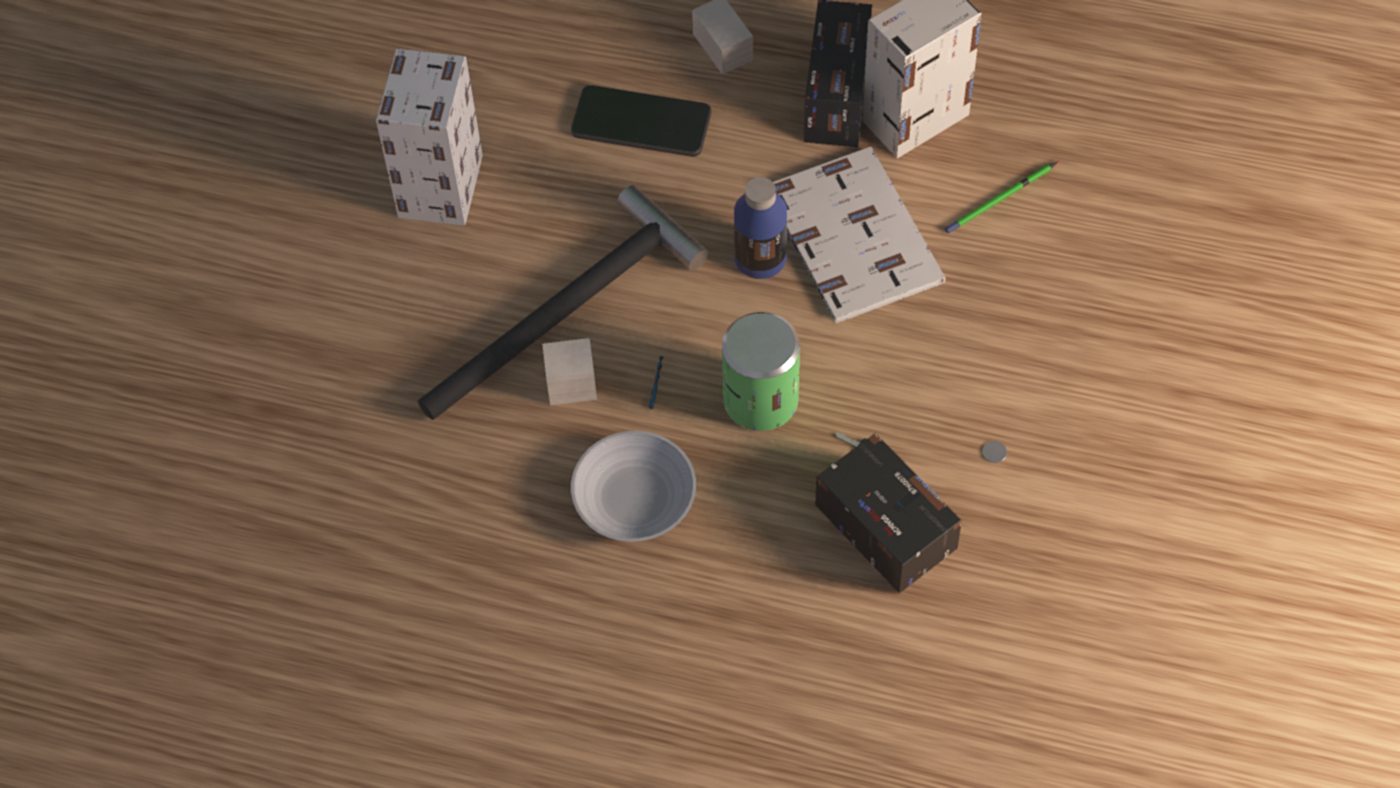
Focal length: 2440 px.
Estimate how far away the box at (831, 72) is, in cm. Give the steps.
Physical size ~ 5.7 cm
Endpoints: (809, 70), (864, 75)
Apparent size = sqrt((864 - 809)**2 + (75 - 70)**2) = 55 px
Depth = focal length * physical size / apparent size = 2440 * 5.7 / 55 = 252.9 cm
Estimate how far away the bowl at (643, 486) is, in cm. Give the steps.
Physical size ~ 11.9 cm
Endpoints: (571, 486), (695, 486)
Apparent size = 695 - 571 = 124 px
Depth = focal length * physical size / apparent size = 2440 * 11.9 / 124 = 234.2 cm
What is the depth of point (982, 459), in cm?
237.0
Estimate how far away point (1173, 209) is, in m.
2.512
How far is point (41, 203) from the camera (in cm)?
254.6
